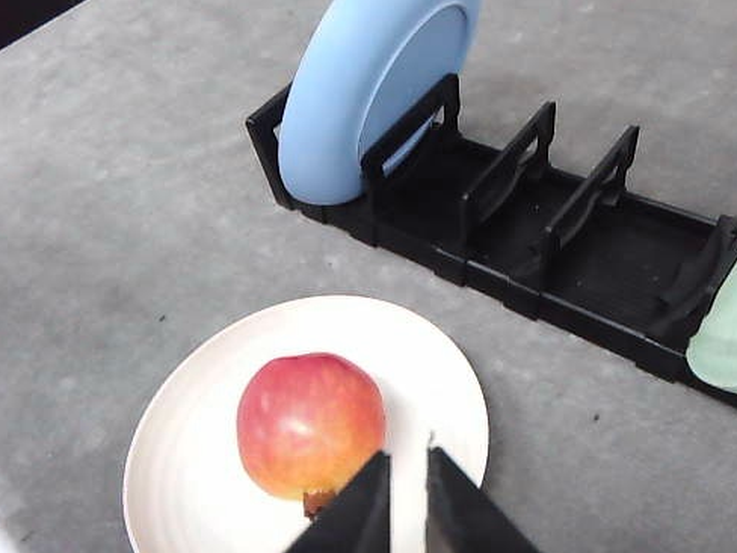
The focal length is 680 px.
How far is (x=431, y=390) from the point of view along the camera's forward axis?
400mm

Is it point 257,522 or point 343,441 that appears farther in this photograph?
point 257,522

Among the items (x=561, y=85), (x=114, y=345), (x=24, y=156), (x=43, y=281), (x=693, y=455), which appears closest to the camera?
(x=693, y=455)

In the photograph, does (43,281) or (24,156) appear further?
(24,156)

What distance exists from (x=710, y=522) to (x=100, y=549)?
0.33 meters

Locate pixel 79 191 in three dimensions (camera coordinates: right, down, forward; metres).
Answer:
(-0.247, -0.072, 0.607)

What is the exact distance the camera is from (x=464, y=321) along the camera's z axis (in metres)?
0.44

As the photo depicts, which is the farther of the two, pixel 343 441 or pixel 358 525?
pixel 343 441

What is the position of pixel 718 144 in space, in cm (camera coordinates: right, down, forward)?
(26.0, -9.8, 50.2)

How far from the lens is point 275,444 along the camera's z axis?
0.33m

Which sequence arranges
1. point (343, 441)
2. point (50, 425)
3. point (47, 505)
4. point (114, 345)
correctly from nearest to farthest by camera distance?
point (343, 441)
point (47, 505)
point (50, 425)
point (114, 345)

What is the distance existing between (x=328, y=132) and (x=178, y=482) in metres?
0.22

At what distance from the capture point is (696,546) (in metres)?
0.32

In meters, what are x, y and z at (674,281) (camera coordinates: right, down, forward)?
(0.192, 0.003, 0.421)

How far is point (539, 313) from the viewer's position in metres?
0.43

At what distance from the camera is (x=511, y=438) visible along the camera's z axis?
0.38 metres

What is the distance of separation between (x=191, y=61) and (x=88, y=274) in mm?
286

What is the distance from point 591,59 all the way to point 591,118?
0.273 ft

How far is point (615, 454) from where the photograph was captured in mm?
363

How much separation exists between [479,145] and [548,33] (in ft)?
0.61

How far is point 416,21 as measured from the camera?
1.305ft

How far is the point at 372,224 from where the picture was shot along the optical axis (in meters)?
0.48

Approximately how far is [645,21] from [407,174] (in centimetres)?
29.3
